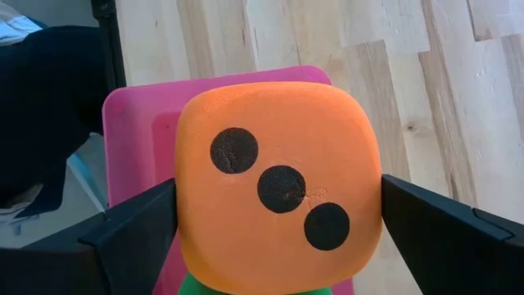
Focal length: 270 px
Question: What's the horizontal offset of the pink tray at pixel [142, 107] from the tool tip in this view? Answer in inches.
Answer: Left 4.5 inches

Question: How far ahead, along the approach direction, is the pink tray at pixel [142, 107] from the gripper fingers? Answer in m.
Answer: 0.135 metres

